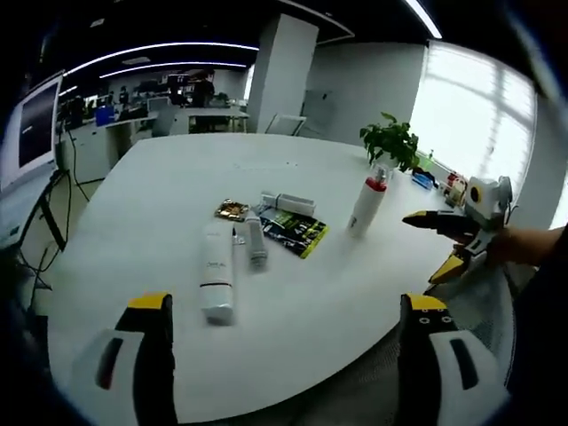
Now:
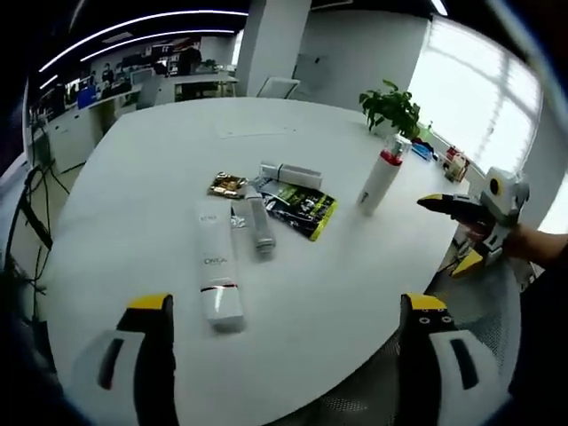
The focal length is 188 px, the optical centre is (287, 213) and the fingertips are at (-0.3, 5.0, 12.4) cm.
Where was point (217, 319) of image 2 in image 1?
[211, 308]
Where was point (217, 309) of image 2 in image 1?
[213, 302]
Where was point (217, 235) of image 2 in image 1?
[219, 249]
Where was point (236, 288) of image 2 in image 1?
[232, 288]
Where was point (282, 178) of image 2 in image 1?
[280, 206]
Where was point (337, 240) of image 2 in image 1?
[327, 259]
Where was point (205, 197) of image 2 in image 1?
[212, 218]
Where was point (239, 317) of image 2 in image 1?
[232, 309]
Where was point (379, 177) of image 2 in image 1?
[365, 203]
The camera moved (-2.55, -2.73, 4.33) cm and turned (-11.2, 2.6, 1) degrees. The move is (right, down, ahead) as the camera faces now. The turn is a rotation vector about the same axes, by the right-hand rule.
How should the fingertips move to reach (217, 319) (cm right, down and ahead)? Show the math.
Same point in image 1: (211, 308)
Lens distortion: large, but it mostly cancels out here
With the camera's turn undone = (211, 308) rotated by (11.2, -2.6, -1) degrees = (208, 268)
Disparity in y = 268 - 319 = -51 px
Pixels from centre = 268 - 213 = 55 px
Depth = (focal length * move down - pixels from centre * move ahead) / disparity = (188 * (-2.73) - 55 * 4.33) / (-51) = (-513.24 - 238.15) / (-51) = -751.39 / (-51) = 14.7 cm
Right of the camera ~ -6.5 cm
Down from the camera ~ 9.9 cm
Offset = (right, down, depth) - fingertips = (-6.5, 9.9, 14.7) - (-0.3, 5.0, 12.4) = (-6.2, 4.9, 2.3) cm
Would the fingertips close on that exact spot? no
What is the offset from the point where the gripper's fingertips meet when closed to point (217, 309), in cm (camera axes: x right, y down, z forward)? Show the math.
Same point in image 1: (213, 302)
Lens distortion: large, but it mostly cancels out here
With the camera's turn undone = (213, 302) rotated by (11.2, -2.6, -1) degrees = (210, 263)
Disparity in y = 263 - 309 = -46 px
Pixels from centre = 263 - 213 = 50 px
Depth = (focal length * move down - pixels from centre * move ahead) / disparity = (188 * (-2.73) - 50 * 4.33) / (-46) = (-513.24 - 216.5) / (-46) = -729.74 / (-46) = 15.9 cm
Right of the camera ~ -6.9 cm
Down from the camera ~ 9.6 cm
Offset = (right, down, depth) - fingertips = (-6.9, 9.6, 15.9) - (-0.3, 5.0, 12.4) = (-6.6, 4.6, 3.5) cm
Would the fingertips close on that exact spot? no
